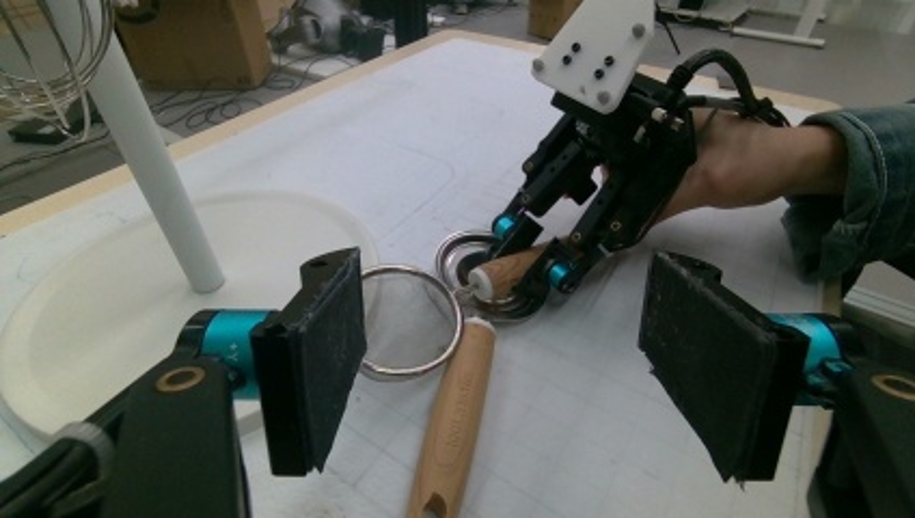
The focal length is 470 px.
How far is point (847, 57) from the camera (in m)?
2.632
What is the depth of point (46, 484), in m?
0.054
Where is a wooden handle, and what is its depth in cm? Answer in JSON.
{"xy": [449, 443], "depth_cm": 20.2}
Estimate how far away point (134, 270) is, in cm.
29.1
